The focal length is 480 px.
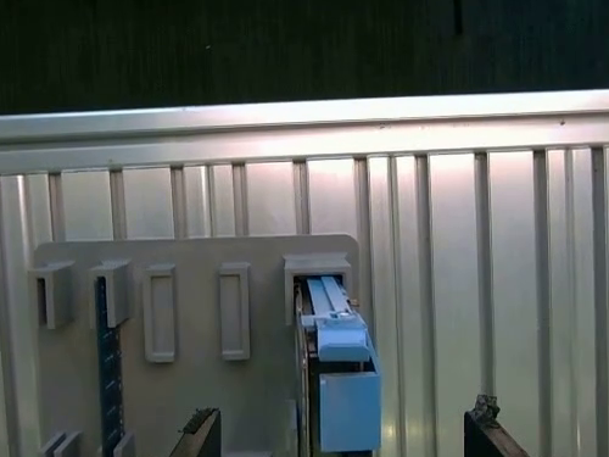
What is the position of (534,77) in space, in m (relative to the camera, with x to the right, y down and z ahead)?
(0.537, -0.353, 1.102)

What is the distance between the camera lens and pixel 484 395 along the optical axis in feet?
1.029

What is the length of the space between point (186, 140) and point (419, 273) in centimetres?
17.5

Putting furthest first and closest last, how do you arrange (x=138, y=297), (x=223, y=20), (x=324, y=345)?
(x=223, y=20) → (x=138, y=297) → (x=324, y=345)

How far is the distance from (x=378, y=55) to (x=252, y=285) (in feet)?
3.006

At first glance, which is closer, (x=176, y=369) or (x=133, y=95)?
(x=176, y=369)

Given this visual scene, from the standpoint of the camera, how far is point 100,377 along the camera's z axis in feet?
0.936

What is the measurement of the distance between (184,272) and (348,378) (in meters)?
0.173

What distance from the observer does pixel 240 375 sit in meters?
0.313

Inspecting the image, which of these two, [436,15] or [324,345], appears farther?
[436,15]

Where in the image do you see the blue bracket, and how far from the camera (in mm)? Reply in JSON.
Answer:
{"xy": [347, 407], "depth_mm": 161}

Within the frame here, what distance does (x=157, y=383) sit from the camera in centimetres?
31.3

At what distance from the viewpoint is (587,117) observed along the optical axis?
1.028 feet

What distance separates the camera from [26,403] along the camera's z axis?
320 millimetres

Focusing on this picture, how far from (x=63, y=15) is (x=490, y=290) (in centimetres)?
113.8

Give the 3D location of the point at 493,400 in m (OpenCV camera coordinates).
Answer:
(0.125, 0.114, 0.318)

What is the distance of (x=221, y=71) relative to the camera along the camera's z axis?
1.086m

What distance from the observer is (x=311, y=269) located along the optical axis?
0.273 m
